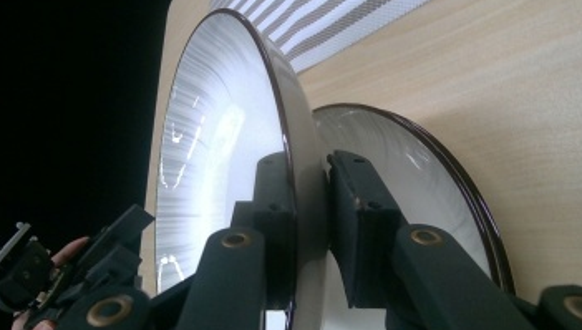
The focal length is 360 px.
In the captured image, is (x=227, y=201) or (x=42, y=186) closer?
(x=227, y=201)

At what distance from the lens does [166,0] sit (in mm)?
1434

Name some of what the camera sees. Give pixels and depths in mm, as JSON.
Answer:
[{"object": "white dark-edged plate", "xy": [218, 136], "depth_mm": 217}]

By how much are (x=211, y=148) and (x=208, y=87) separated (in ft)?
0.123

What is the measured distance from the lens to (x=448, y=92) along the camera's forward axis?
184mm

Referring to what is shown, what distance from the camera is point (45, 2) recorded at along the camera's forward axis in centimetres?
123.1

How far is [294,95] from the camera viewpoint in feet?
0.324

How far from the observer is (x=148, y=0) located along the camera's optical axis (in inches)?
55.10

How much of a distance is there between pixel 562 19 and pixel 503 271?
0.108 metres

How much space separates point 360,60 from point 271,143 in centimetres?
9.9

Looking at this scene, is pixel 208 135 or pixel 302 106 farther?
pixel 208 135

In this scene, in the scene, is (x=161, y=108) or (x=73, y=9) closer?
(x=161, y=108)

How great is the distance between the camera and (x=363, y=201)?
77mm

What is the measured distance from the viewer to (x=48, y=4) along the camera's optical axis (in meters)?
1.237

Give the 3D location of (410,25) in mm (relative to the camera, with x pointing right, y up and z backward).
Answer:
(69, 81, -210)

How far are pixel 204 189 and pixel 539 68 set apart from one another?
7.17 inches

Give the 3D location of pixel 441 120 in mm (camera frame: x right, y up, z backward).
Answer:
(76, 23, -185)

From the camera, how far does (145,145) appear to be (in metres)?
1.392
